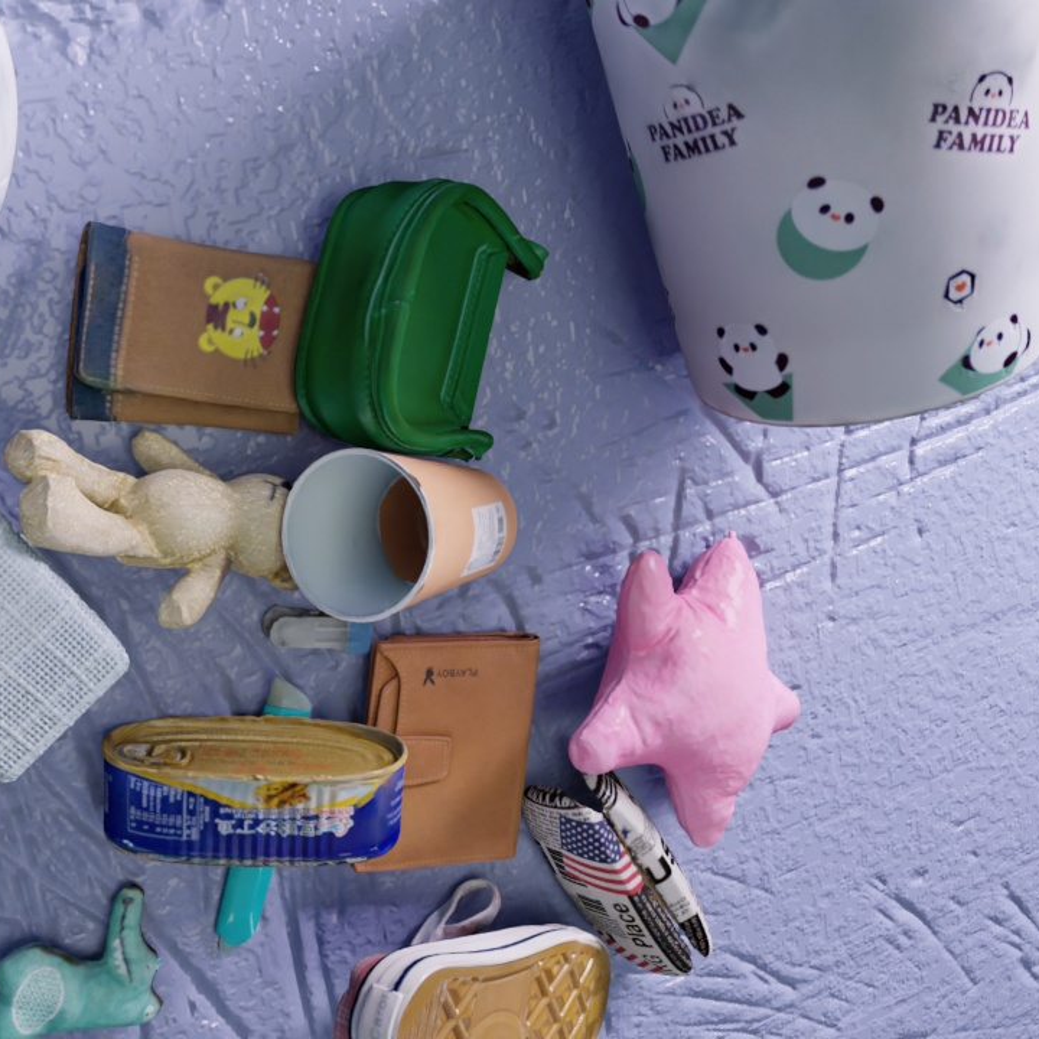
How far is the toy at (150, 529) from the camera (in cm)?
59.7
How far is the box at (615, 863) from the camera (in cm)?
77.9
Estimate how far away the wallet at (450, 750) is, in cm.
73.1
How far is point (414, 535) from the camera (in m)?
0.605
